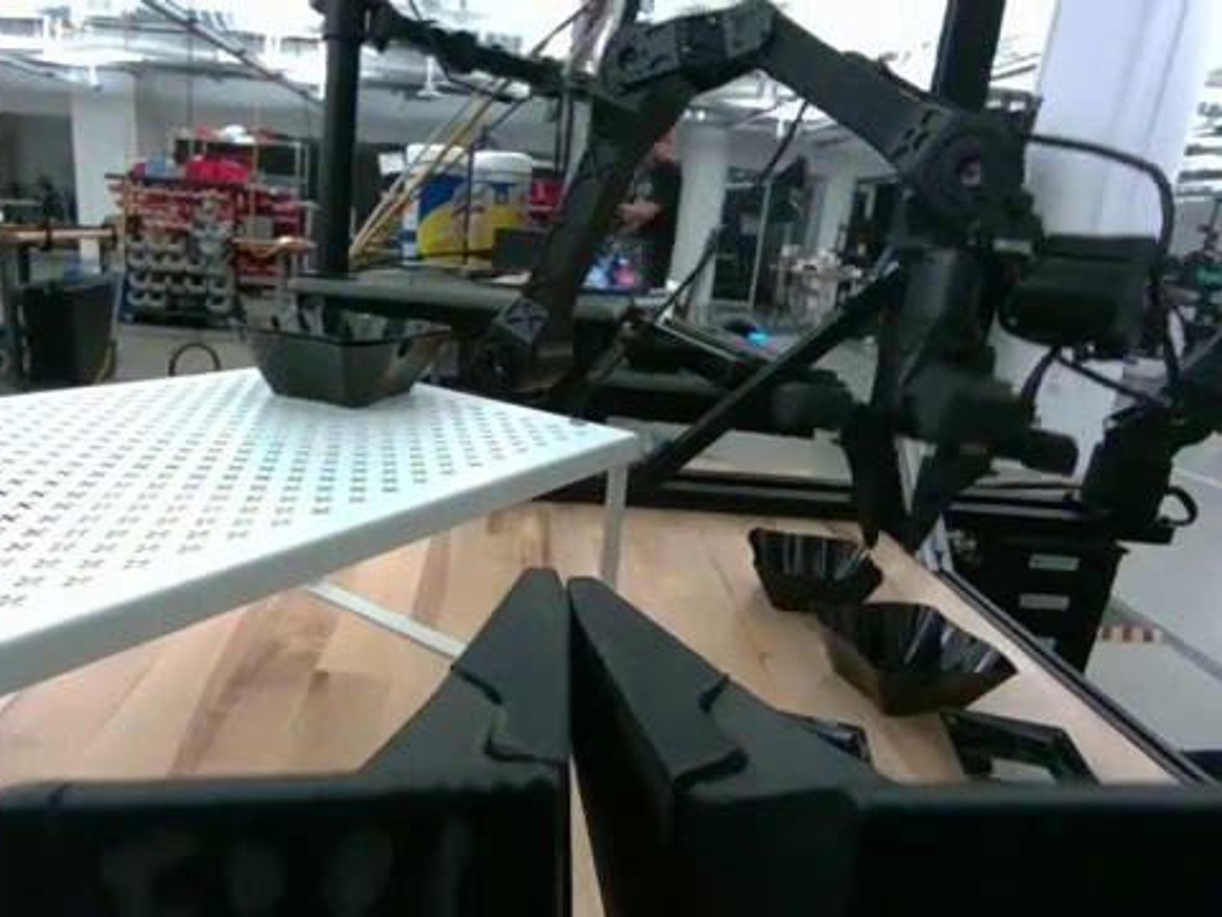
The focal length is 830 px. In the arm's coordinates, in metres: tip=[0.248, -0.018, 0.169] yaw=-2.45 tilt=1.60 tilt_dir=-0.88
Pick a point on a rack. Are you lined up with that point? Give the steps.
Rack: pixel (138, 485)
Spot straight below the gripper: (541, 915)
Offset right in the image ~ -0.129 m
Offset up in the image ~ 0.165 m
Image right, in the arm's axes = (cos(yaw), sin(yaw)) = (cos(-2.45), sin(-2.45)) = (-0.770, -0.638)
Image up, in the arm's axes = (-sin(yaw), cos(yaw)) = (0.638, -0.770)
Move = offset right * image right + offset up * image up = -0.129 * (-0.770, -0.638) + 0.165 * (0.638, -0.770) = (0.205, -0.045) m
New position = tip + move = (0.248, -0.018) + (0.205, -0.045) = (0.453, -0.063) m
Length of the move = sqrt(0.205**2 + (-0.045)**2) = 0.210 m
Lined up (within 0.02 m)? 0.210 >= 0.02, so no
